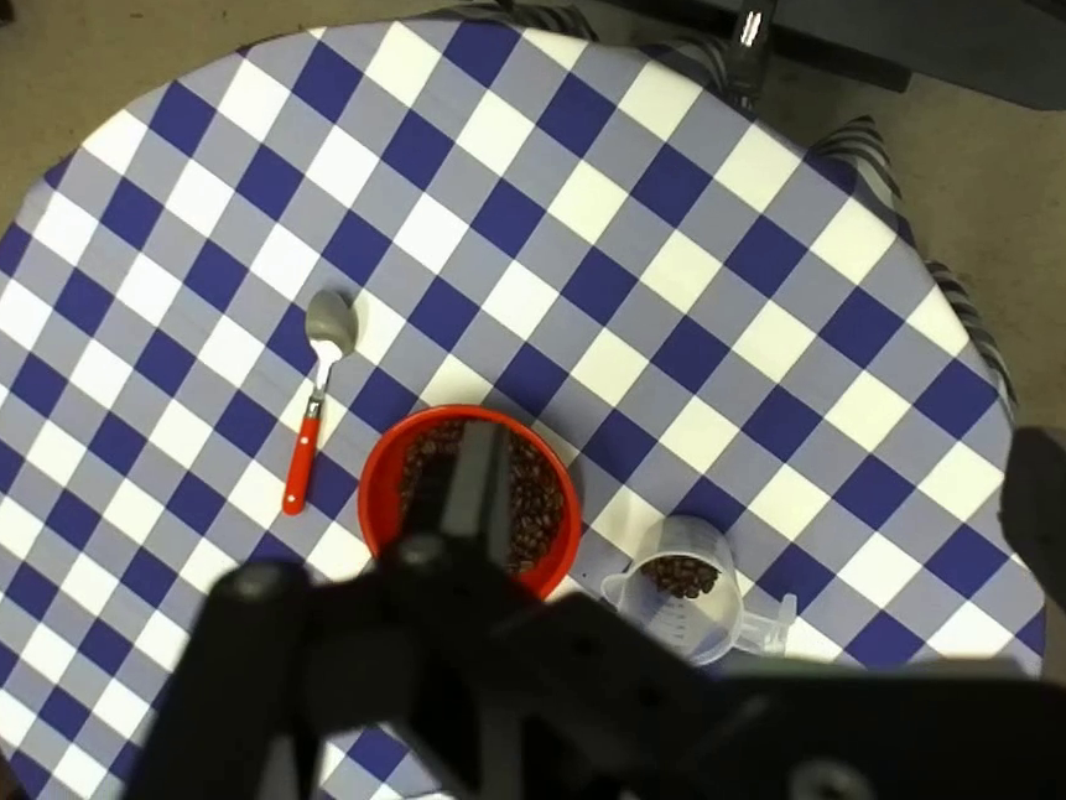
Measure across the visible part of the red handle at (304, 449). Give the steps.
Real span ≈ 9.6 cm
Edge pixels: (290, 515), (316, 399)
Span in the image = √((316 − 290)² + (515 − 399)²) = 119 px
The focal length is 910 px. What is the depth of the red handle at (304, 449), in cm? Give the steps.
Distance from the camera = focal length × real span ÷ span in the image = 910 × 9.6 ÷ 119 = 73.4 cm
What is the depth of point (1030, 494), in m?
0.153
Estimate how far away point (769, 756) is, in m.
0.076
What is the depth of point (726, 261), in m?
0.627
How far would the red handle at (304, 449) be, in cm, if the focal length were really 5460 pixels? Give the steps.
Distance from the camera = focal length × real span ÷ span in the image = 5460 × 9.6 ÷ 119 = 440.5 cm
